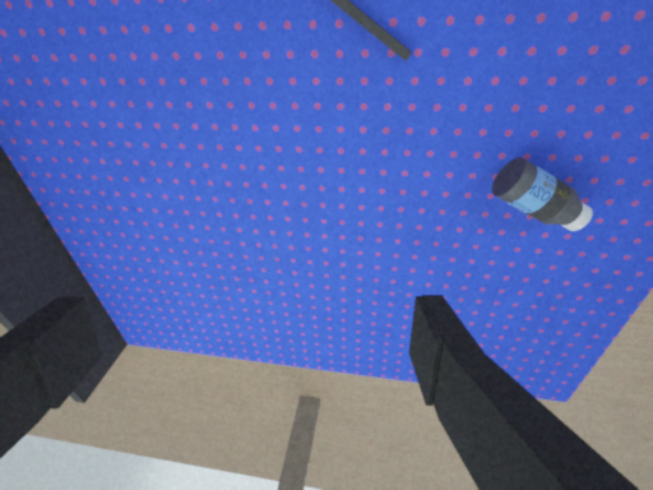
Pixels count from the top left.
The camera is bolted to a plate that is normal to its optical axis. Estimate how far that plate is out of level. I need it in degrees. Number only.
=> 39
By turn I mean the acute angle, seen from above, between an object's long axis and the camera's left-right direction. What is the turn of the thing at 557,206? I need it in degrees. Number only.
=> 26
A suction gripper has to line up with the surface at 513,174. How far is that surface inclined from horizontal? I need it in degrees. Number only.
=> 89
